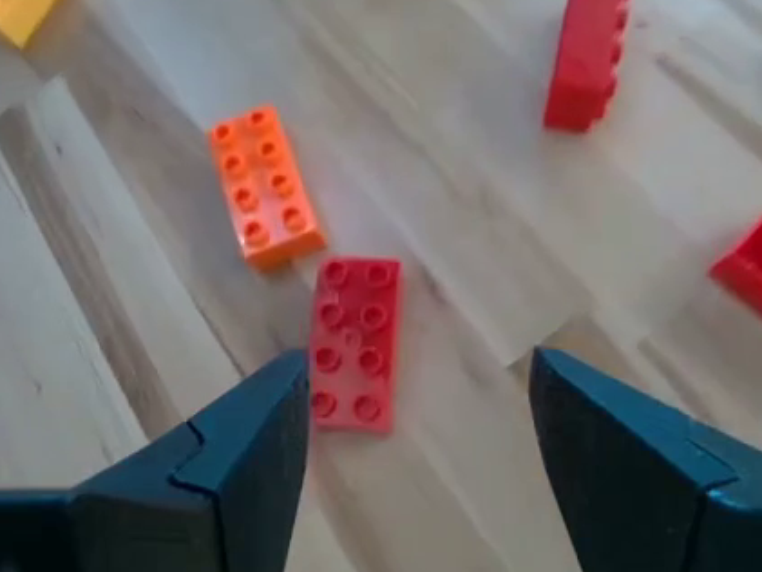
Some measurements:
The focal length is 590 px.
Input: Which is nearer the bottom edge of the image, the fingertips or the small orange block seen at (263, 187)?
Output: the fingertips
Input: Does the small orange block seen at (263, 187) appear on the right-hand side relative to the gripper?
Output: nope
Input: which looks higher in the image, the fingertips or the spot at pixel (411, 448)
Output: the fingertips
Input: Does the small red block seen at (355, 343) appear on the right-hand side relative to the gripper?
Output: nope
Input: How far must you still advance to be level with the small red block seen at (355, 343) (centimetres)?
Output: 9.8 cm
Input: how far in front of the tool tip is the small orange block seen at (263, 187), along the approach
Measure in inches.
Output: 5.6 in
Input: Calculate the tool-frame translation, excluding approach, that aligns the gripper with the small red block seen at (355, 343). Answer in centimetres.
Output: left by 1.6 cm, down by 4.5 cm
